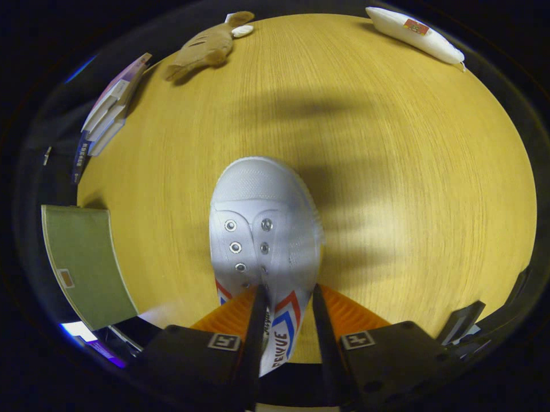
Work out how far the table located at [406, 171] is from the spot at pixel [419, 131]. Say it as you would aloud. fifty-three millimetres
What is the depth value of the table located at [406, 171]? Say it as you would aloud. one hundred thirty-one millimetres
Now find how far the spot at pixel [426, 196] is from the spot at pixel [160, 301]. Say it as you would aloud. three hundred eighty-six millimetres
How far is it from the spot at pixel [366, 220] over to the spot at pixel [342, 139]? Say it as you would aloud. eighty-five millimetres
